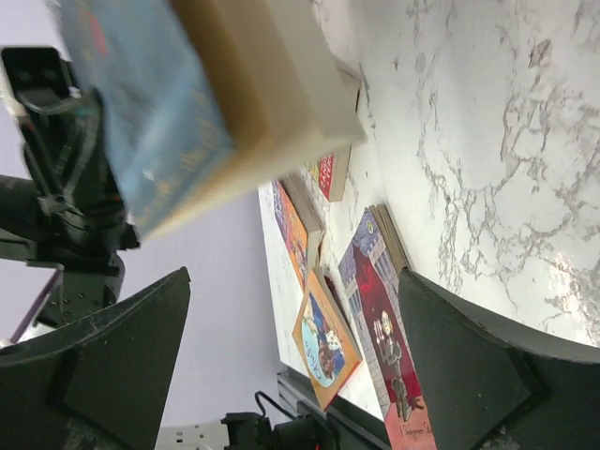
the dark blue book located at (167, 140) sideways correction (mm; positive means right): -50
the dark blue book located at (167, 140) z-depth (mm): 145
